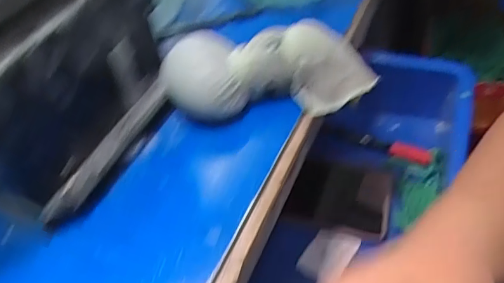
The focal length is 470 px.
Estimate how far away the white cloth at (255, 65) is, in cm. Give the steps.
Endpoints: (159, 79), (375, 73)
True span ≈ 15.6 cm
Apparent span = √((375 - 159)² + (79 - 73)²) = 216 px
Depth = focal length × true span / apparent span = 470 × 15.6 / 216 = 33.9 cm
